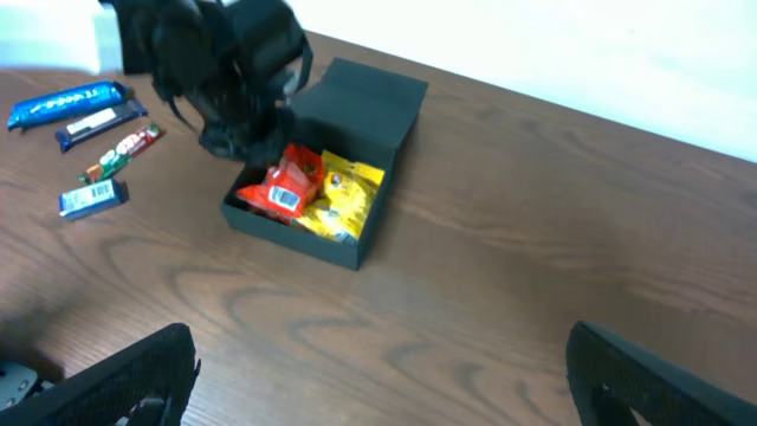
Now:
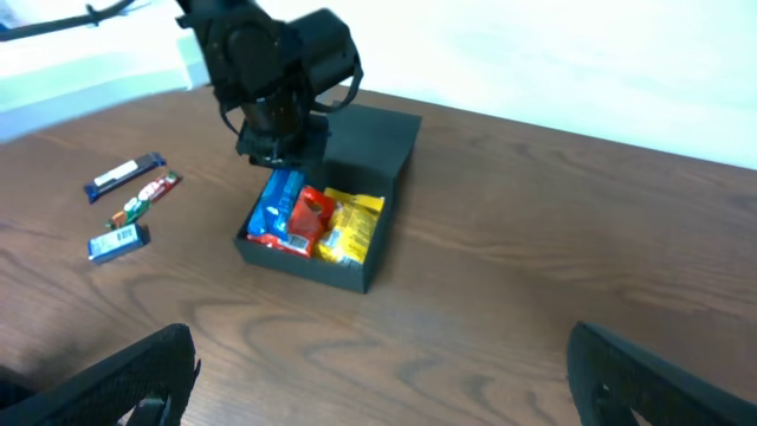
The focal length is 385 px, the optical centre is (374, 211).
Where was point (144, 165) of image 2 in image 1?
[123, 114]
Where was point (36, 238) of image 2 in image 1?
[0, 187]
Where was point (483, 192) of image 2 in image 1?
[487, 170]
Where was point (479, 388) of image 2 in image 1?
[469, 376]
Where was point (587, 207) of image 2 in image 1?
[593, 194]
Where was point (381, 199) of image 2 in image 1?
[381, 170]
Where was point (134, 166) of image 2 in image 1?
[111, 114]
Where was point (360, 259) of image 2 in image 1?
[356, 235]
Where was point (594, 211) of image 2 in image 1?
[600, 198]
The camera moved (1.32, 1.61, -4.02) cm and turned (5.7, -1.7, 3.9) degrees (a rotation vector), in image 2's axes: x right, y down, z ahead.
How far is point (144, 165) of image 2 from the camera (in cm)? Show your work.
Match in image 1: (123, 114)
Lens distortion: small
Corrected for the turn = (123, 114) rotated by (-5.7, 1.7, -3.9) degrees = (139, 171)
Disparity in y = 171 - 165 = 6 px, too small to triangulate
Depth by eye ≈ 72.3 cm
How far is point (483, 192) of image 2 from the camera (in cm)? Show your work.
Match in image 1: (487, 170)
Lens distortion: small
Corrected for the turn = (487, 170) rotated by (-5.7, 1.7, -3.9) degrees = (497, 200)
Disparity in x = 497 - 483 = 14 px
Pixels from centre = 497 - 374 = 123 px
Depth = (focal length · move right - pixels from centre · move ahead) / disparity = (385 · 1.32 - 123 · (-4.02)) / 14 = (508.2 - (-494.46)) / 14 = 1002.66 / 14 = 71.6 cm
